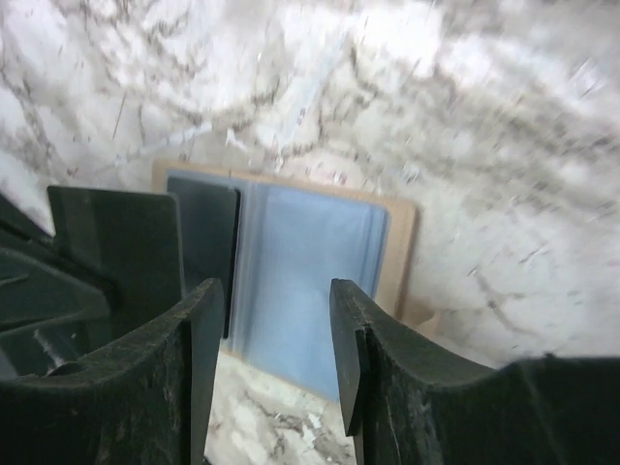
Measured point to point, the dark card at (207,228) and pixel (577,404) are 21.4cm apart.
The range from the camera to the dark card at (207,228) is 23.1cm.
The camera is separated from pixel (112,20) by 26.8cm.
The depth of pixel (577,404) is 3.2cm.
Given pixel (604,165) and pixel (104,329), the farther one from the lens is pixel (104,329).
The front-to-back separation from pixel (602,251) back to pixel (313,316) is 5.4cm.
